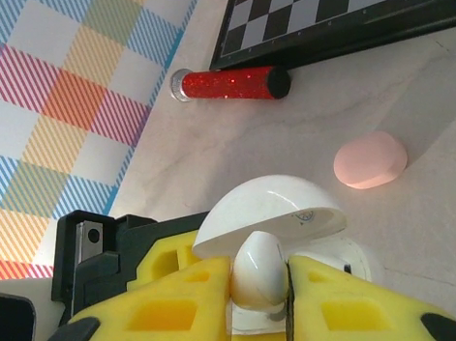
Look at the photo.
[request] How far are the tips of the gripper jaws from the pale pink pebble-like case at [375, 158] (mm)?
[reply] 232 millimetres
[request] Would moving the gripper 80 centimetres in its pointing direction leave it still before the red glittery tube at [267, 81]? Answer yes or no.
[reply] No
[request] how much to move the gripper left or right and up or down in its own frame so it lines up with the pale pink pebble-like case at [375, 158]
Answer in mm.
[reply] 95 millimetres right, then 80 millimetres down
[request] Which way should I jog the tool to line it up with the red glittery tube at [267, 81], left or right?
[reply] Right
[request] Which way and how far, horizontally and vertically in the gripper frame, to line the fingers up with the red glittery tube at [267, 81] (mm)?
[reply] 13 millimetres right, then 63 millimetres down
